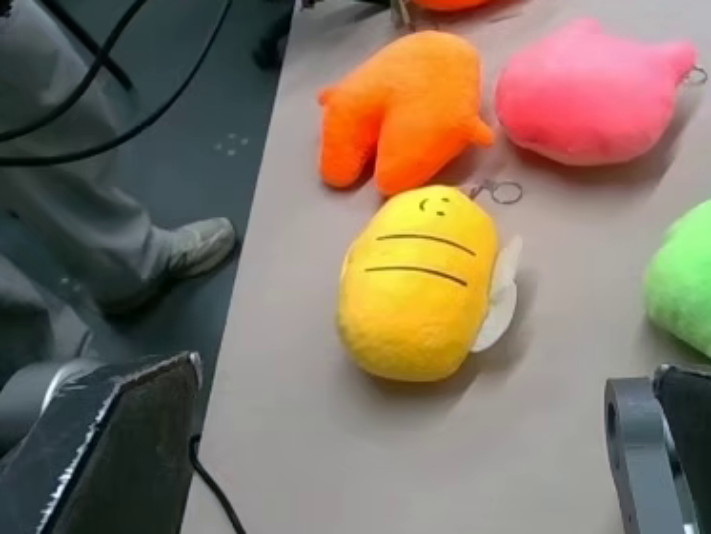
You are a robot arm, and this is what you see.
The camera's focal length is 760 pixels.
<question>Tell me the distance between the surface at 696,138 and the surface at 357,218.
(a) 0.633 meters
(b) 0.191 meters
(c) 0.348 meters</question>
<answer>(b) 0.191 meters</answer>
<question>How far does the surface at 706,239 sit from the surface at 548,8?
(a) 0.975 meters
(b) 0.270 meters
(c) 0.513 meters</question>
<answer>(b) 0.270 meters</answer>
<question>What's the distance between the surface at 170,426 and the surface at 342,254?
(a) 0.456 meters
(b) 0.967 meters
(c) 0.664 meters
(d) 0.314 meters</question>
<answer>(d) 0.314 meters</answer>
<question>The surface at 696,138 or the surface at 548,8: which one is nearer the camera?
(a) the surface at 548,8
(b) the surface at 696,138</question>
<answer>(b) the surface at 696,138</answer>
<question>If I'm looking through this camera, how far away is the surface at 706,239?
(a) 0.310 meters
(b) 0.490 meters</question>
<answer>(a) 0.310 meters</answer>
<question>the depth at the surface at 544,330?
(a) 0.167 meters
(b) 1.476 meters
(c) 0.714 meters
(d) 0.345 meters</question>
<answer>(d) 0.345 meters</answer>
